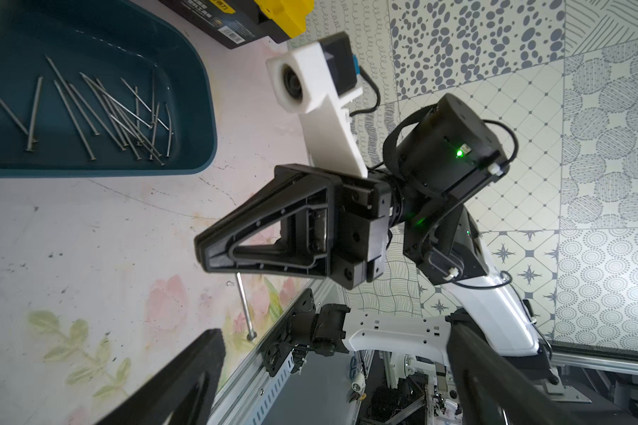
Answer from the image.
[request] From the jaws, how far left or right is the nail at [72, 86]?
[reply] 26.8 cm to the left
[request] With 16 cm more along my pointing direction, would I still be short of the nail at [72, 86]? Return a boolean.
[reply] True
[request] What is the vertical displacement of the nail at [72, 86] from the gripper axis in the end effector's frame?
[reply] 8.1 cm up
